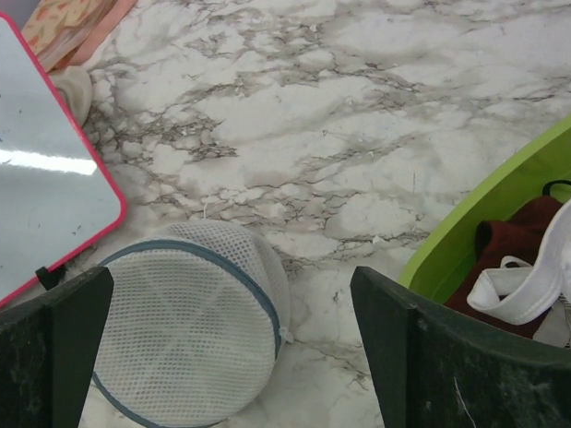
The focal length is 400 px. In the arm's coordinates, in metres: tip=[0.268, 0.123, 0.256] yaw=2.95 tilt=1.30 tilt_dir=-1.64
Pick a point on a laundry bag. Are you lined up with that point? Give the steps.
Laundry bag: at (199, 311)
Going straight down, the gripper lands at: (347, 341)
Error right in the image ≈ -0.093 m
Error up in the image ≈ 0.018 m
Image right, in the arm's axes = (cos(yaw), sin(yaw)) = (cos(2.95), sin(2.95)) = (-0.982, 0.190)
Image up, in the arm's axes = (-sin(yaw), cos(yaw)) = (-0.190, -0.982)
Move = error right × image right + error up × image up = -0.093 × (-0.982, 0.190) + 0.018 × (-0.190, -0.982) = (0.088, -0.035) m
Target = tip + move = (0.268, 0.123) + (0.088, -0.035) = (0.356, 0.088) m
Length of the move = √(0.088² + (-0.035)²) = 0.095 m
Lined up (within 0.02 m)? 0.095 ≥ 0.02, so no
